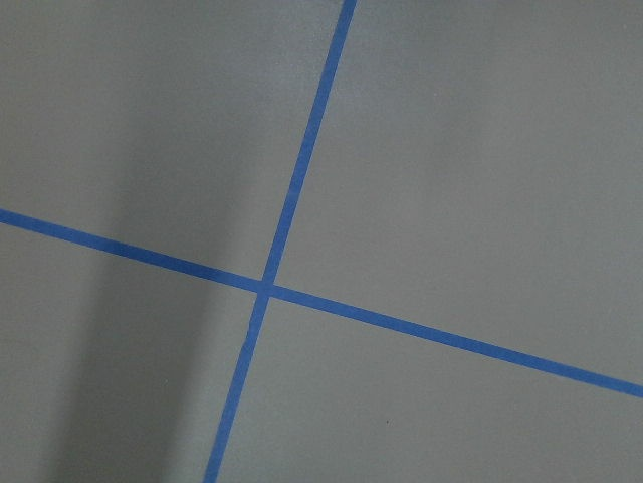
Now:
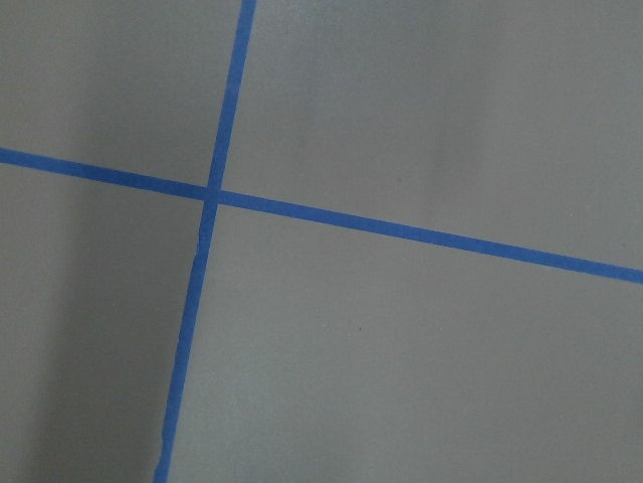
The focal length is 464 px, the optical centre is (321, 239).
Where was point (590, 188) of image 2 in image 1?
[603, 308]
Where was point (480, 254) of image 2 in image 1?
[501, 360]
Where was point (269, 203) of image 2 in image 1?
[316, 300]
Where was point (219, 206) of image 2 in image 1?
[270, 299]
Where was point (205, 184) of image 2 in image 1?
[260, 278]
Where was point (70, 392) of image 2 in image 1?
[116, 460]
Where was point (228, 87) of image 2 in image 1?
[289, 193]
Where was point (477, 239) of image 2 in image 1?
[499, 347]
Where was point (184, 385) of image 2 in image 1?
[221, 462]
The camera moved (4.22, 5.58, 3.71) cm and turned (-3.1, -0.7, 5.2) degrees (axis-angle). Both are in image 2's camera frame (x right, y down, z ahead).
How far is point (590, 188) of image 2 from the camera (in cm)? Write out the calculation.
Same point in image 1: (603, 308)
Lens distortion: small
Corrected for the turn = (603, 308) rotated by (3.1, 0.7, -5.2) degrees = (613, 257)
Disparity in y = 257 - 188 = 69 px
Pixels from centre = 257 - 239 = 18 px
Depth = (focal length * move down - pixels from centre * move ahead) / disparity = (464 * 5.58 - 18 * 3.71) / 69 = (2589.12 - 66.78) / 69 = 2522.34 / 69 = 36.6 cm
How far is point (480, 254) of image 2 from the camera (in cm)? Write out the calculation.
Same point in image 1: (501, 360)
Lens distortion: small
Corrected for the turn = (501, 360) rotated by (3.1, 0.7, -5.2) degrees = (514, 317)
Disparity in y = 317 - 254 = 63 px
Pixels from centre = 317 - 239 = 78 px
Depth = (focal length * move down - pixels from centre * move ahead) / disparity = (464 * 5.58 - 78 * 3.71) / 63 = (2589.12 - 289.38) / 63 = 2299.74 / 63 = 36.5 cm
